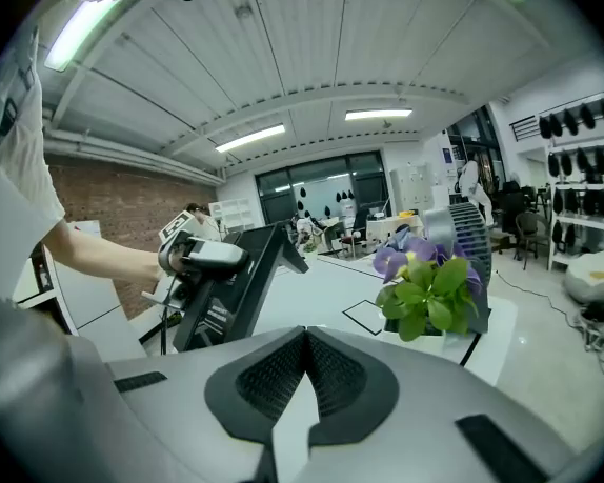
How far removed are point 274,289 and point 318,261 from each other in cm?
29.7

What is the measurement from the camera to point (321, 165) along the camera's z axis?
13.989 feet

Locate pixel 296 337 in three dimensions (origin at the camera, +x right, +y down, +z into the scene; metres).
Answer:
(-0.004, 0.060, 0.091)

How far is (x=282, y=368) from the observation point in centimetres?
7.6

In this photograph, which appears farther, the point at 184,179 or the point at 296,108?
the point at 184,179

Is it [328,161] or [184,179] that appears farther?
[328,161]

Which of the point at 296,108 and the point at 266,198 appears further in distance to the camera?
the point at 266,198

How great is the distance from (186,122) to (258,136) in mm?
1205

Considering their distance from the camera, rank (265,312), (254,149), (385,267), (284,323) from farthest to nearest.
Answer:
(254,149), (265,312), (284,323), (385,267)

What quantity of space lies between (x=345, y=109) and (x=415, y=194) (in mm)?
2769

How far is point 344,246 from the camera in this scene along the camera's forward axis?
140.67 inches

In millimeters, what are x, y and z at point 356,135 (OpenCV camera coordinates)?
(1408, -2839, 3665)

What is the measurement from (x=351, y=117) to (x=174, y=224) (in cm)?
317.4

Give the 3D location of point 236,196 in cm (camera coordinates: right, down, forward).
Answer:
(-183.0, -126.2, 420.8)

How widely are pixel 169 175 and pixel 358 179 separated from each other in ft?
14.87

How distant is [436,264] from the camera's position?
108 mm

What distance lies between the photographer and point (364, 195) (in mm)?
4206

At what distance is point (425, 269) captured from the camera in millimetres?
112

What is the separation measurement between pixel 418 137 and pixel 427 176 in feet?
4.45

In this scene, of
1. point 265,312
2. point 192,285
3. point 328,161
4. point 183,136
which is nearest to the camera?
point 192,285

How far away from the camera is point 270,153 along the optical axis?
3955mm

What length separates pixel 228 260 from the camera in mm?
171

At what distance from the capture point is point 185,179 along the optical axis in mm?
2999
